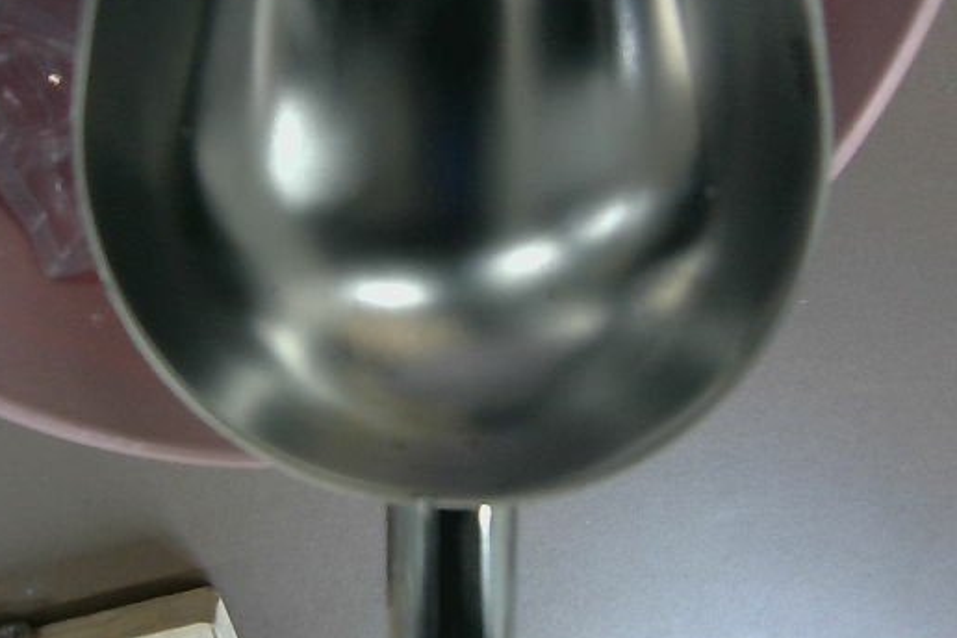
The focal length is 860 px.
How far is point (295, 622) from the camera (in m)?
0.29
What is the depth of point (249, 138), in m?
0.13
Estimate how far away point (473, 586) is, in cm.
10.6
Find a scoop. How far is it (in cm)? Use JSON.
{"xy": [457, 130], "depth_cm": 13.4}
